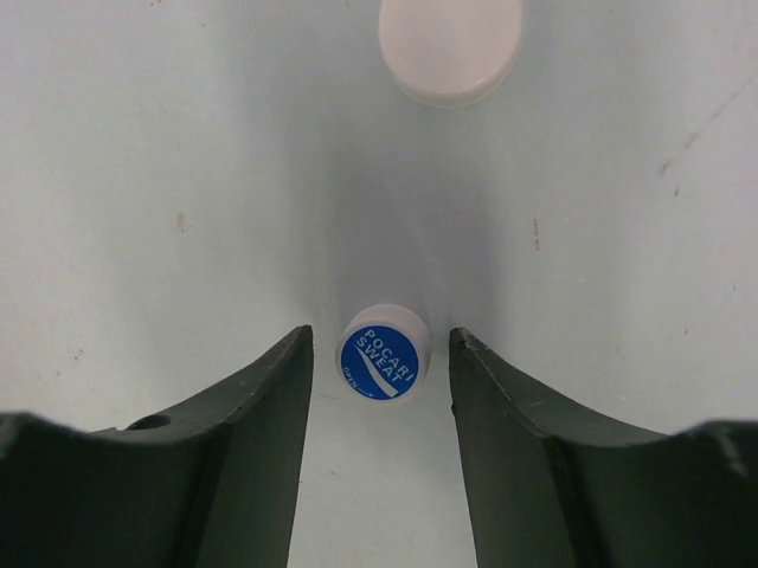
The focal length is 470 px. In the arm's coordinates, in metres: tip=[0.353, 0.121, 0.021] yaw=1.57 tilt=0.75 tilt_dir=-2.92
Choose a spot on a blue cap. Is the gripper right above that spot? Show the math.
Blue cap: pixel (385, 356)
Where the gripper would land: (380, 339)
Gap right in the image ≈ 0.003 m
Gap up in the image ≈ -0.003 m
Image right, in the arm's axes = (cos(yaw), sin(yaw)) = (cos(1.57), sin(1.57)) = (0.001, 1.000)
Image up, in the arm's axes = (-sin(yaw), cos(yaw)) = (-1.000, 0.001)
Move = gap right * image right + gap up * image up = 0.003 * (0.001, 1.000) + (-0.003) * (-1.000, 0.001) = (0.003, 0.003) m
Target = tip + move = (0.353, 0.121) + (0.003, 0.003) = (0.356, 0.124) m
Distance to move = sqrt(0.003^2 + 0.003^2) = 0.004 m
Lined up (within 0.02 m)? 0.004 < 0.02, so yes
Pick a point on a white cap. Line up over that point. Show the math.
White cap: pixel (450, 49)
Where the gripper would land: (380, 339)
Gap right in the image ≈ 0.022 m
Gap up in the image ≈ 0.086 m
Image right, in the arm's axes = (cos(yaw), sin(yaw)) = (cos(1.57), sin(1.57)) = (0.001, 1.000)
Image up, in the arm's axes = (-sin(yaw), cos(yaw)) = (-1.000, 0.001)
Move = gap right * image right + gap up * image up = 0.022 * (0.001, 1.000) + 0.086 * (-1.000, 0.001) = (-0.086, 0.022) m
Target = tip + move = (0.353, 0.121) + (-0.086, 0.022) = (0.267, 0.143) m
Distance to move = sqrt((-0.086)^2 + 0.022^2) = 0.089 m
Lined up already (within 0.02 m)? 0.089 >= 0.02, so no
